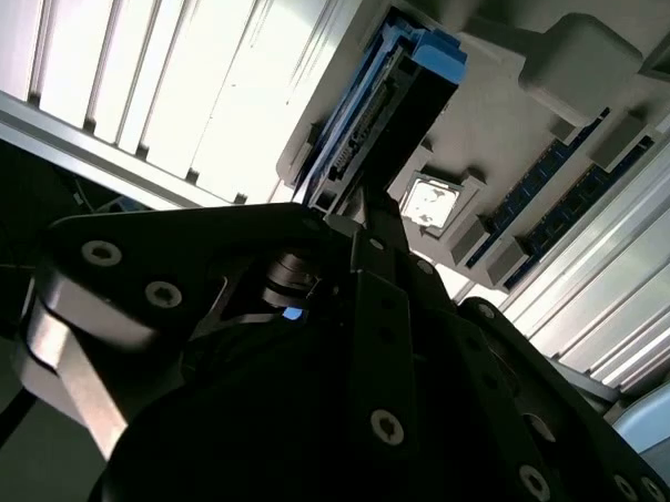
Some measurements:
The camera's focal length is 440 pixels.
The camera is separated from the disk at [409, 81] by 14.3 cm.
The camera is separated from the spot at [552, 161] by 28.6 cm.
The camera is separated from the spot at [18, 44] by 28.7 cm.
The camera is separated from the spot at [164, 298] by 7.3 cm.
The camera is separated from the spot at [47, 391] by 8.4 cm.
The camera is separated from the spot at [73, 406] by 8.3 cm.
